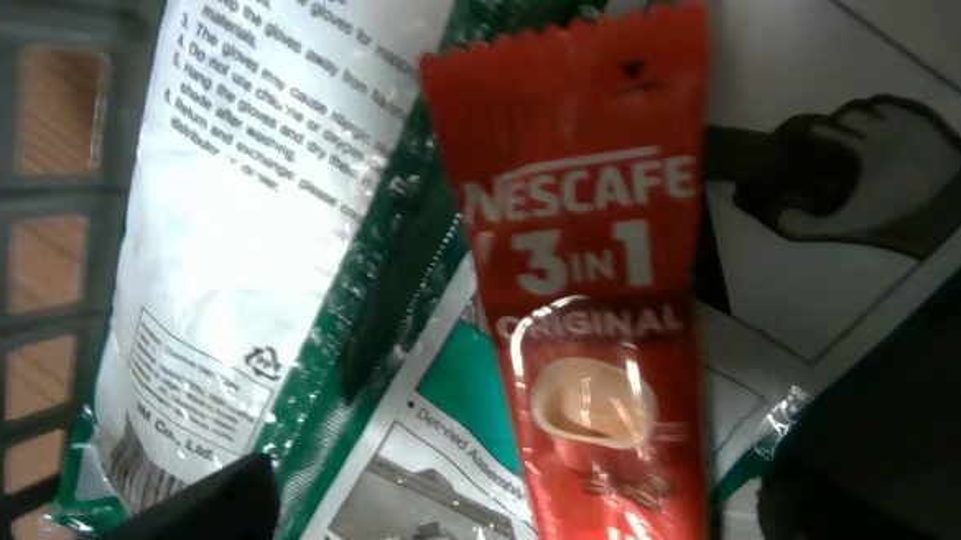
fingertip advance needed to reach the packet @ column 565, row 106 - 0.8 cm.
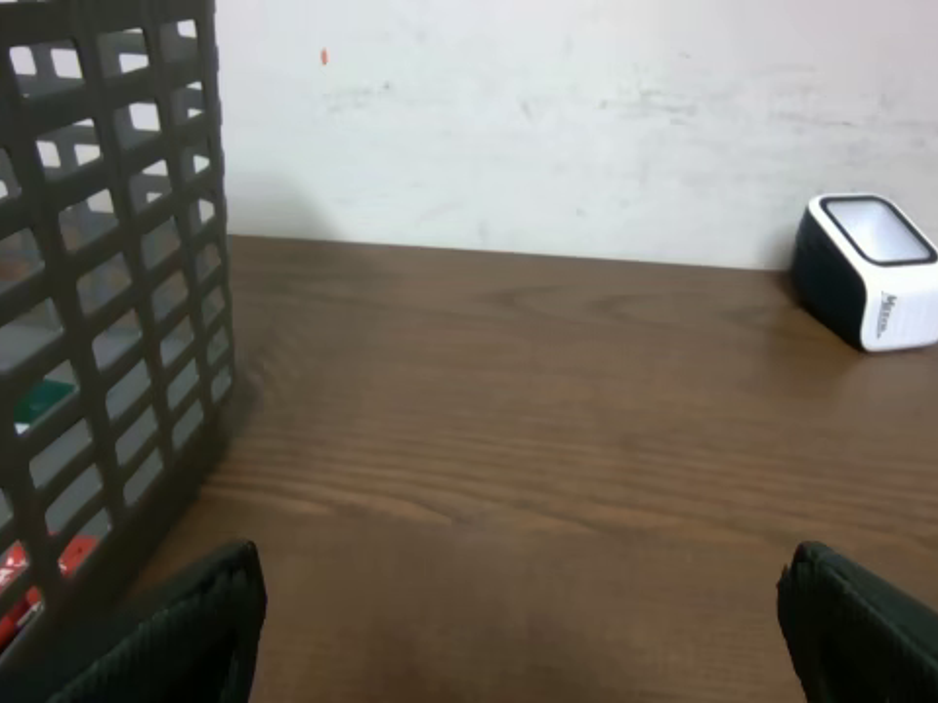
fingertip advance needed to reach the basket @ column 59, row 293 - 12.7 cm.
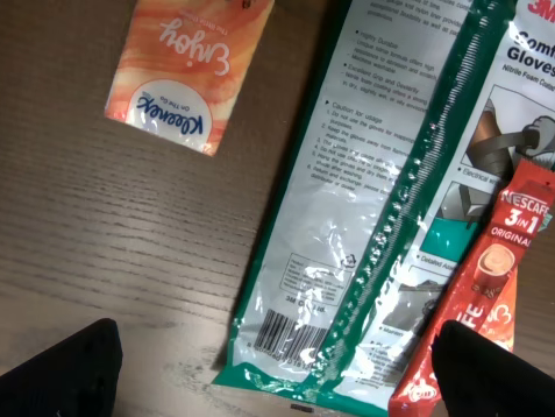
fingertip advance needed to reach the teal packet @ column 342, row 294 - 9.4 cm.
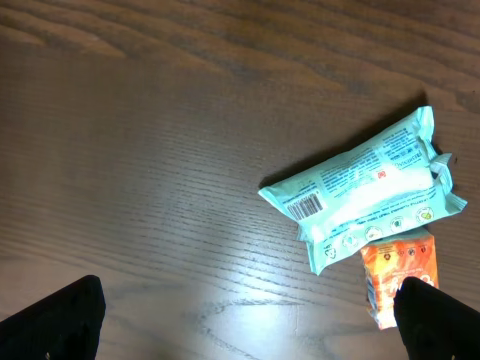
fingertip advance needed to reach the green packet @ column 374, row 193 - 13.1 cm.
